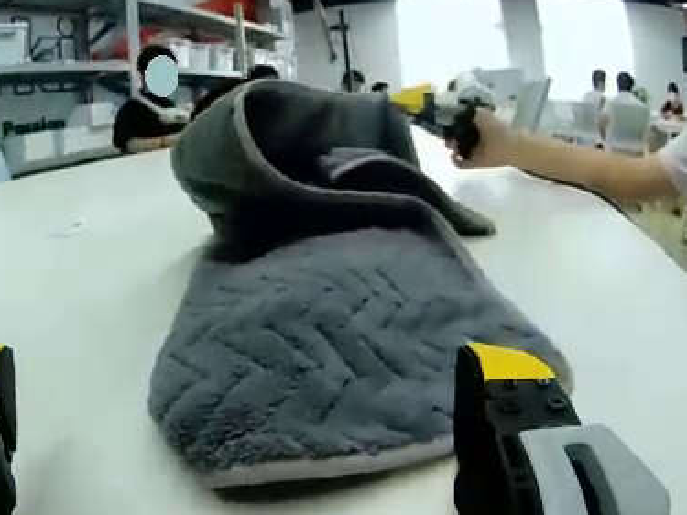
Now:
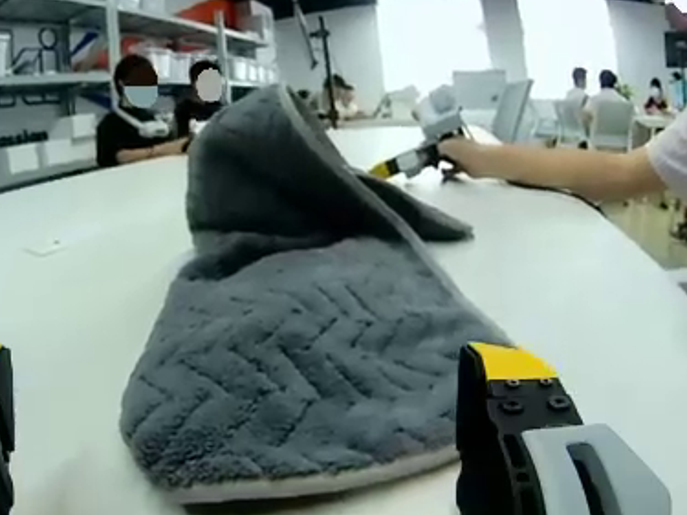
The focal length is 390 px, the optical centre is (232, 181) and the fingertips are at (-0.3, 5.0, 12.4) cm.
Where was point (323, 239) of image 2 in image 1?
[349, 224]
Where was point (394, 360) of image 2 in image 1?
[424, 341]
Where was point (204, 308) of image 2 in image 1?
[233, 288]
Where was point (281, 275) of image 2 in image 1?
[310, 257]
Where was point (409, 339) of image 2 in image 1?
[437, 322]
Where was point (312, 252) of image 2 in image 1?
[339, 236]
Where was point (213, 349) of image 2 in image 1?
[247, 326]
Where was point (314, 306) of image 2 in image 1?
[346, 286]
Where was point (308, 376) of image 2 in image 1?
[343, 355]
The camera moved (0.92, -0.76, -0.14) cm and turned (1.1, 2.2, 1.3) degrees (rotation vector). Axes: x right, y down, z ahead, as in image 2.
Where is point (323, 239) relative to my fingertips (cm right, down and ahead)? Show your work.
Match in image 1: (349, 224)
Lens distortion: too large to triangulate
Depth by eye: about 26.2 cm
Right of the camera: about 6.3 cm
Down from the camera: about 4.0 cm
Offset = (right, down, depth) - fingertips = (6.3, 4.0, 26.2) - (-0.3, 5.0, 12.4) = (6.6, -1.0, 13.8) cm
Between the fingers? no
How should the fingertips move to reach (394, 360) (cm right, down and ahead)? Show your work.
Match in image 1: (424, 341)
Lens distortion: too large to triangulate
Depth by eye: about 14.4 cm
Right of the camera: about 7.0 cm
Down from the camera: about 7.6 cm
Offset = (right, down, depth) - fingertips = (7.0, 7.6, 14.4) - (-0.3, 5.0, 12.4) = (7.3, 2.6, 2.0) cm
Between the fingers? no
